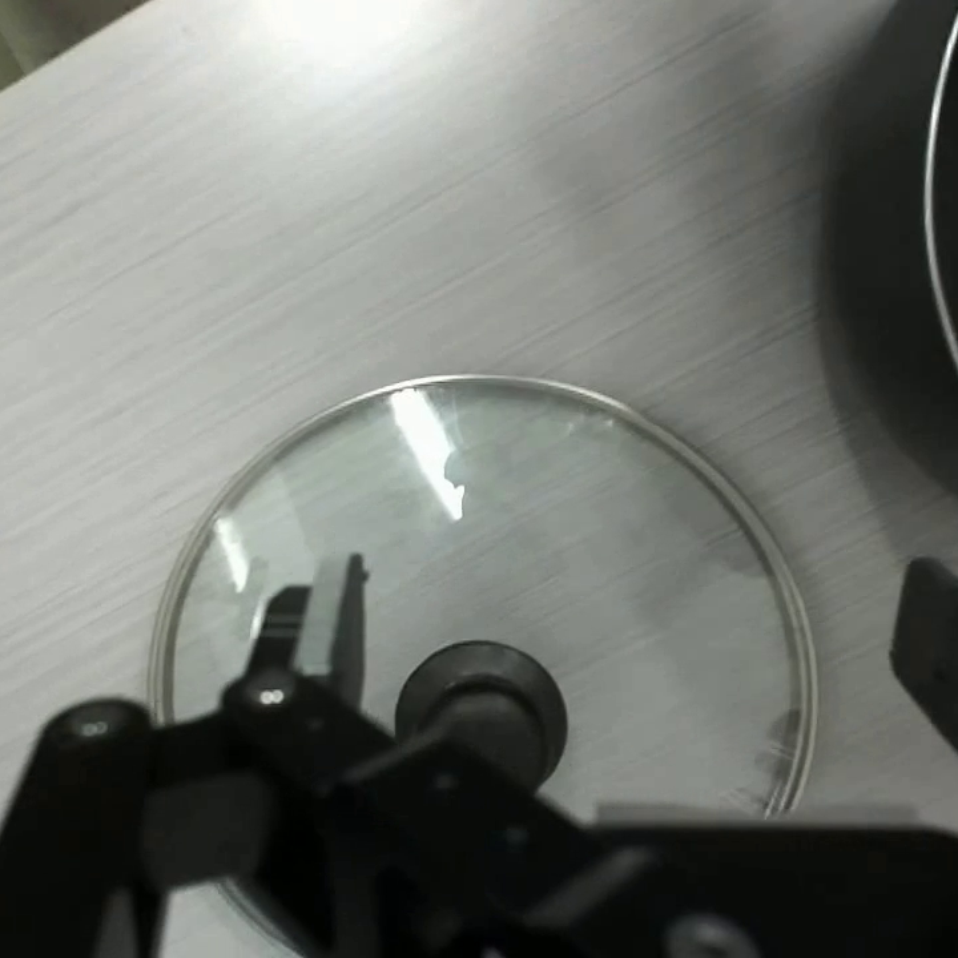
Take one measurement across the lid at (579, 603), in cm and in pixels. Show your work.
True size: about 23.3 cm
Endpoints: (208, 516), (814, 659)
Size in the image = sqrt((814 - 208)^2 + (659 - 516)^2) = 623 px
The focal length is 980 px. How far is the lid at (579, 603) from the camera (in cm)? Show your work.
Depth = focal length * true size / size in the image = 980 * 23.3 / 623 = 36.7 cm
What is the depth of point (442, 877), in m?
0.08
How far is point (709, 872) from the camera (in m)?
0.09
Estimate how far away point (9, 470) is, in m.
0.38
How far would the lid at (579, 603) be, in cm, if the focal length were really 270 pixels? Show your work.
Depth = focal length * true size / size in the image = 270 * 23.3 / 623 = 10.1 cm
